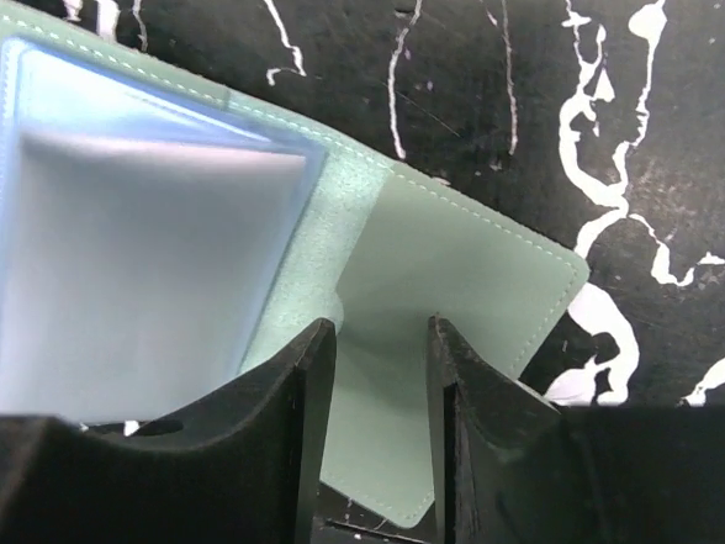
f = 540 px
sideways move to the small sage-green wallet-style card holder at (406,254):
0.8 cm to the right
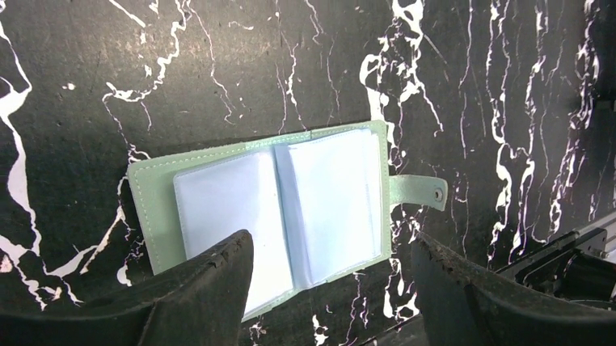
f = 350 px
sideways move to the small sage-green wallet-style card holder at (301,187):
1.9 cm to the left
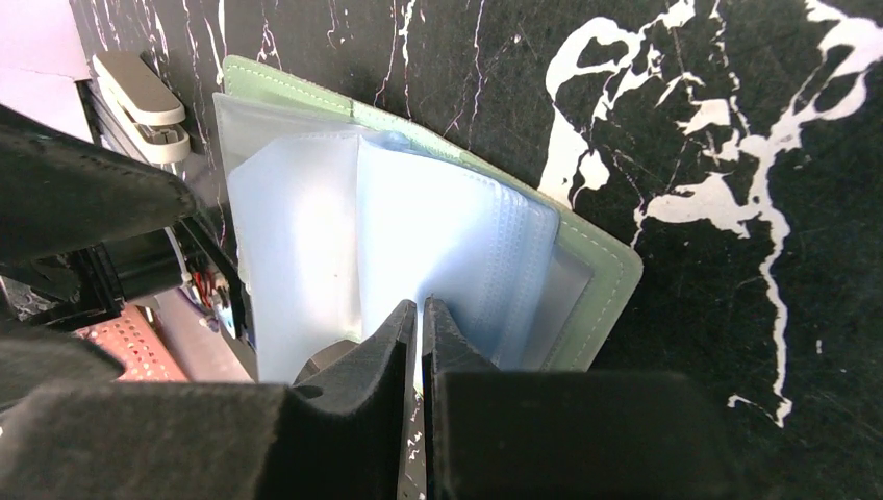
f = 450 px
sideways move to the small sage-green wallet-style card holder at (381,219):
1.2 cm to the left
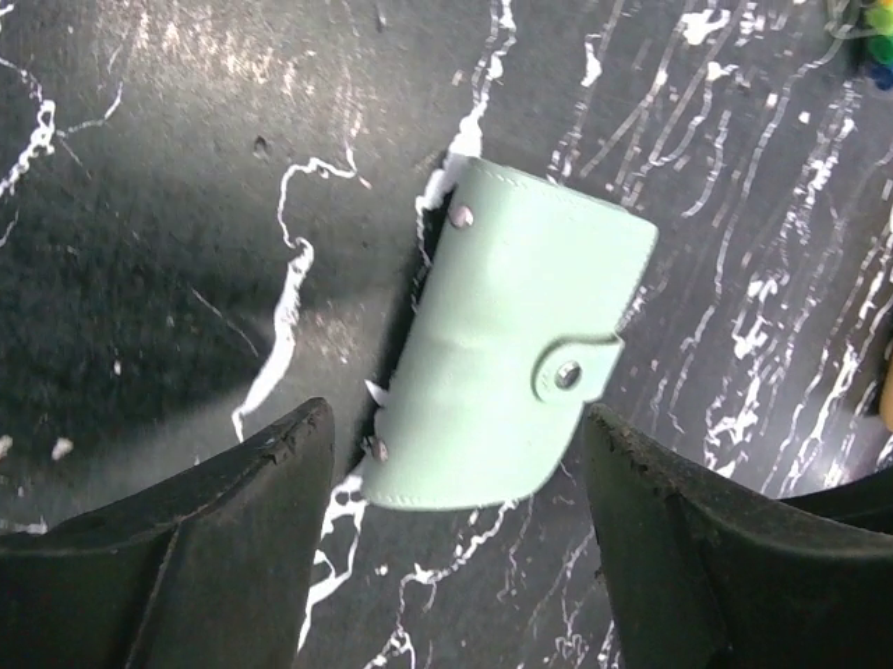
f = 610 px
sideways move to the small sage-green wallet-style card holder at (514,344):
1.7 cm to the right
